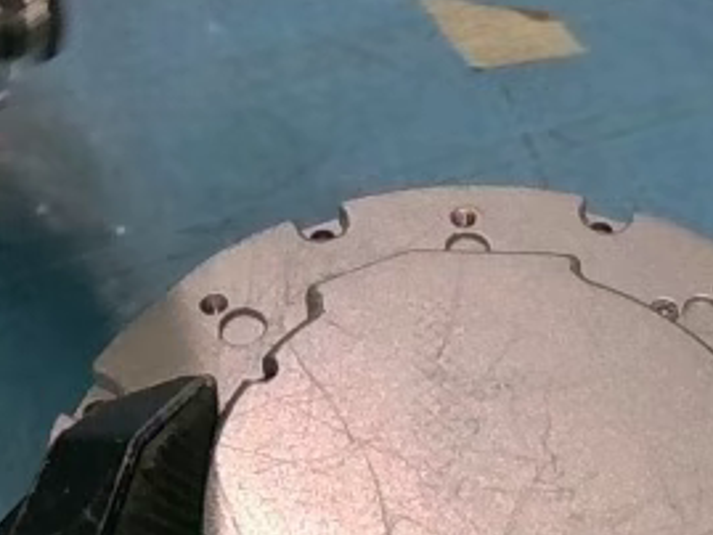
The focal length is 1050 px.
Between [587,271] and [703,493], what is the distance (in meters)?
0.032

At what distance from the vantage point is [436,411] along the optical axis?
0.312ft

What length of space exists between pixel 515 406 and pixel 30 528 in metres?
0.044

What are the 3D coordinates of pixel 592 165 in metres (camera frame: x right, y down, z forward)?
(0.041, -0.018, 0.183)

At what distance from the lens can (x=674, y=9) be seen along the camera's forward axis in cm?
21.6

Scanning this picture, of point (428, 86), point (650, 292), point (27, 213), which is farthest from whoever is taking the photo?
point (428, 86)

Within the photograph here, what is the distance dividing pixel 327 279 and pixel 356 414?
22 millimetres

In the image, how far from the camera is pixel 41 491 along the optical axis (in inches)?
3.11

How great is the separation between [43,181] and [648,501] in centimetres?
11.9

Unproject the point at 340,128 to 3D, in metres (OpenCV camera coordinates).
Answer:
(-0.003, -0.024, 0.186)

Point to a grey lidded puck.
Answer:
(496, 512)

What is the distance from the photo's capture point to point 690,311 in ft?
0.365

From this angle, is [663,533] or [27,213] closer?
[663,533]

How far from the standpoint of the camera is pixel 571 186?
179mm

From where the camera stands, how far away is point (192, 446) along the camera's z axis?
9.1cm

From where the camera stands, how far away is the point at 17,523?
0.076m

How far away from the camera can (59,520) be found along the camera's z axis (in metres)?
0.075
